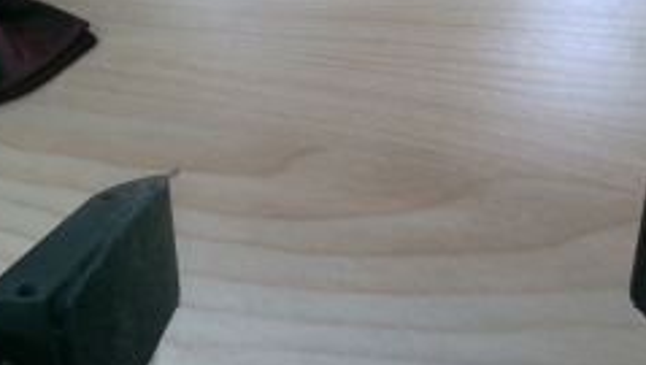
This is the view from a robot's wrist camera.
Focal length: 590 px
pixel [209, 190] depth (from camera) ... 174 mm
pixel [247, 17] depth value ... 223 mm
depth to pixel [77, 260] ... 72 mm
greater camera distance (pixel [458, 339], pixel [406, 109]) ... pixel [406, 109]
pixel [528, 301] depth (from camera) ... 139 mm
